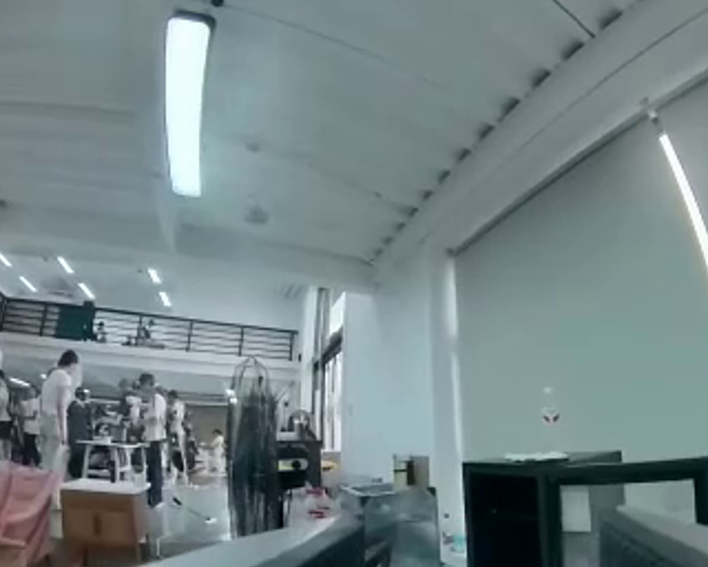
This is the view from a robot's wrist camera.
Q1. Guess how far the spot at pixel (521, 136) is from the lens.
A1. Maybe 1.746 m.

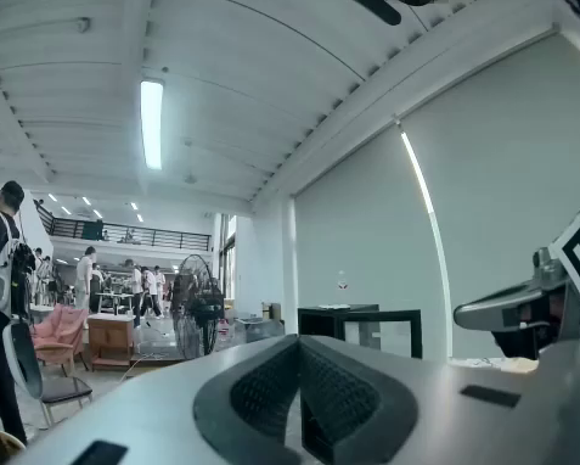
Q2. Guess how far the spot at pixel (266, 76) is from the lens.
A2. Maybe 1.405 m.

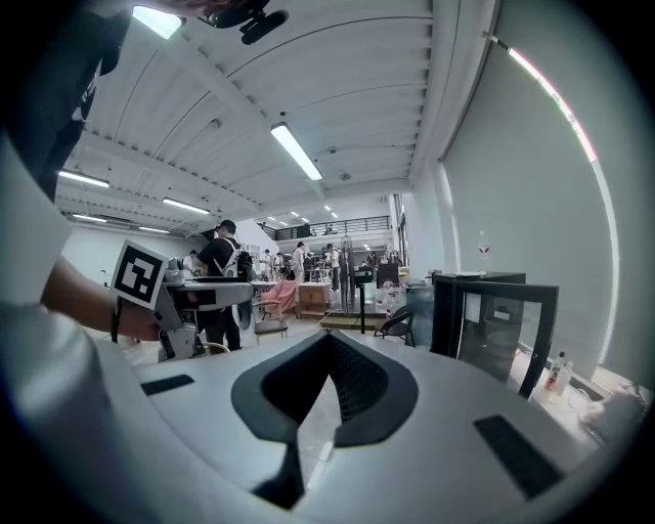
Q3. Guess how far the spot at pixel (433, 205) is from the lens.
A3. Maybe 2.005 m.

